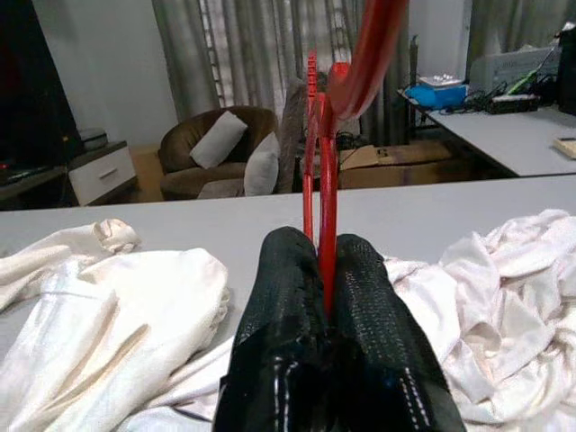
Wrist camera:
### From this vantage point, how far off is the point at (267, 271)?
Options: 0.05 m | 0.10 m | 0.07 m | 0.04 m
0.07 m

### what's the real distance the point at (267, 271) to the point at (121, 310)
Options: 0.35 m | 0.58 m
0.35 m

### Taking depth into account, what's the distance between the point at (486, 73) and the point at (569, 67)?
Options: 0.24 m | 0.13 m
0.24 m

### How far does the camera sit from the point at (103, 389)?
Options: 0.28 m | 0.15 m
0.28 m

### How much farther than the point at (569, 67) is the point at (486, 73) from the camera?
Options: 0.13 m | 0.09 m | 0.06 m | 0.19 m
0.19 m

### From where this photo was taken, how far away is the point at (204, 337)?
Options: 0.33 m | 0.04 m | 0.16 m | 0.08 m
0.33 m

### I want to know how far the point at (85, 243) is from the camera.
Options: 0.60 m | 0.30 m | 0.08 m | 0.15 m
0.60 m

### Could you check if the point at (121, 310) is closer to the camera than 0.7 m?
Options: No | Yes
Yes

